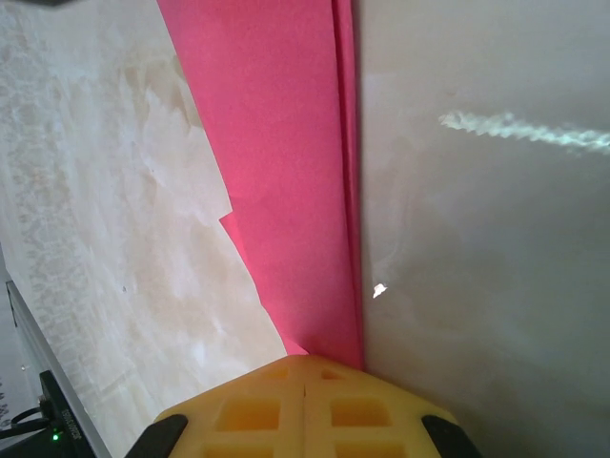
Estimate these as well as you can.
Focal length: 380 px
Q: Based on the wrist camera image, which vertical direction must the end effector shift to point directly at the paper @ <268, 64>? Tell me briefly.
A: Up, toward the paper @ <268, 64>.
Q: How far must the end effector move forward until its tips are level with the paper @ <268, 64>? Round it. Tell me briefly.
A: Approx. 0.02 m.
